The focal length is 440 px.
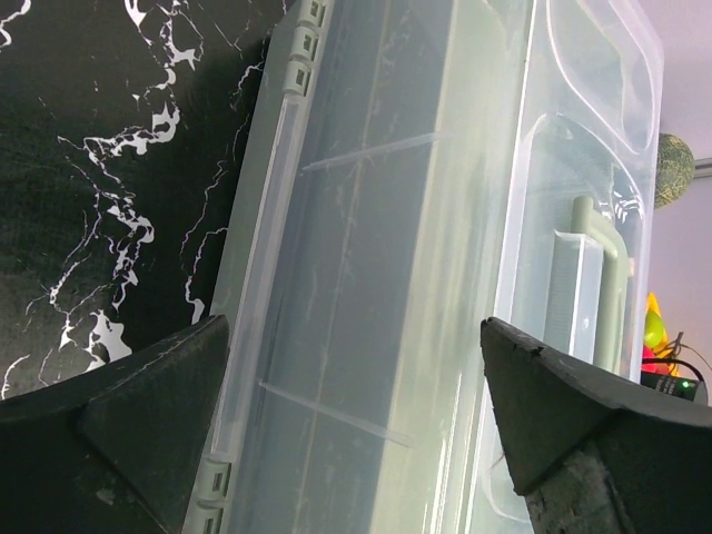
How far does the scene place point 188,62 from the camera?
296 mm

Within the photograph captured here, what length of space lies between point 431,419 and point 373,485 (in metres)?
0.030

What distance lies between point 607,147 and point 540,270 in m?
0.099

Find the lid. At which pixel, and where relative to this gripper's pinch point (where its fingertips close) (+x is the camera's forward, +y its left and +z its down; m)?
[579, 135], offset (0.078, -0.119, -0.091)

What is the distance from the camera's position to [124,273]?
272mm

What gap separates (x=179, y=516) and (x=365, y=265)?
103 millimetres

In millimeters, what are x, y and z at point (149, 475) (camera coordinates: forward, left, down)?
(94, 46, 45)

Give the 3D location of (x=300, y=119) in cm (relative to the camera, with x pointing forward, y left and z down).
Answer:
(23.1, 3.0, -8.1)

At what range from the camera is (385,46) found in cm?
19.8

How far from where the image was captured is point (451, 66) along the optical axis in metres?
0.168

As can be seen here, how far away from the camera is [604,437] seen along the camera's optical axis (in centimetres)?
7.5

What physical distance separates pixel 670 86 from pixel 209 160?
64.8 cm

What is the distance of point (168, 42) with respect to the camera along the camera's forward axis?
11.33 inches

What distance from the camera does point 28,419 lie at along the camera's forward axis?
0.197ft

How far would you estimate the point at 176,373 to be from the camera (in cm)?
10.7

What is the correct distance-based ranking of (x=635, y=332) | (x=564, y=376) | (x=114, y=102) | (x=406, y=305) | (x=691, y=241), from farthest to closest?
(x=691, y=241) > (x=114, y=102) > (x=635, y=332) > (x=406, y=305) > (x=564, y=376)

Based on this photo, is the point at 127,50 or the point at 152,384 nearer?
the point at 152,384

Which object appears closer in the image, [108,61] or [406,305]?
[406,305]
